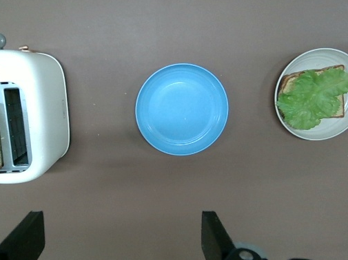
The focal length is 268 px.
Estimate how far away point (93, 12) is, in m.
0.56
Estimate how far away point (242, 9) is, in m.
0.56
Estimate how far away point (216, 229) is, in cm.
12.5
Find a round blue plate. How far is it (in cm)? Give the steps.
Pixel: (182, 108)
Endpoints: (135, 109), (229, 109)
Size in pixels = 229 - 135 = 94 px
Physical size ≈ 20.1 cm
Distance from the camera = focal length * physical size / size in pixels = 268 * 20.1 / 94 = 57.3 cm
